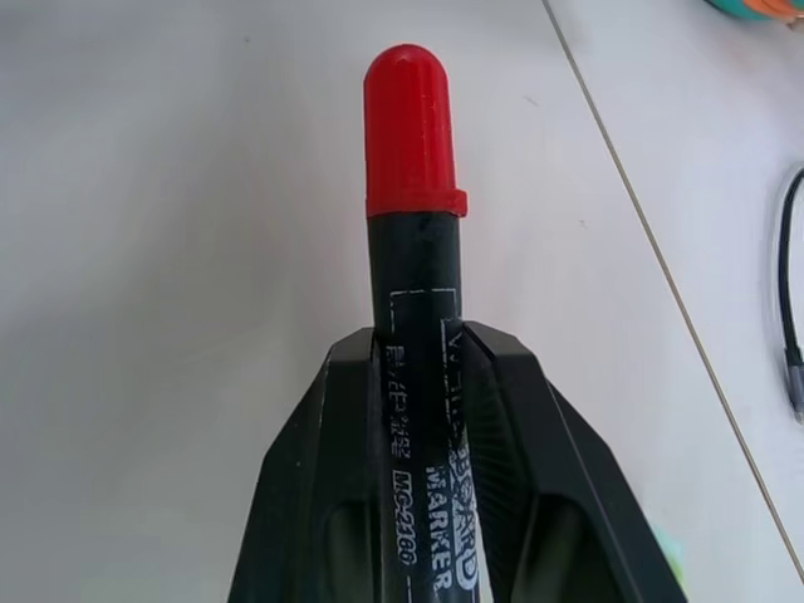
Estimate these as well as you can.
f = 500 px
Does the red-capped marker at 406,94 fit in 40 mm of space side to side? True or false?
True
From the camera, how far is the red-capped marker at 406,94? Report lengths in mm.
Maybe 89 mm.
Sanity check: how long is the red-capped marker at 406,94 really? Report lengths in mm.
I'd say 31 mm.
